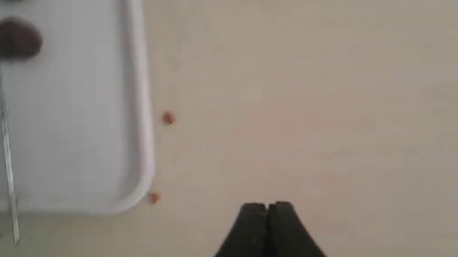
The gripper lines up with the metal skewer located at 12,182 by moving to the left.
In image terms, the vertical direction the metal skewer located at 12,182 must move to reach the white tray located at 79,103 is up.
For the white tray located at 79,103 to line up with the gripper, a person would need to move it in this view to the right.
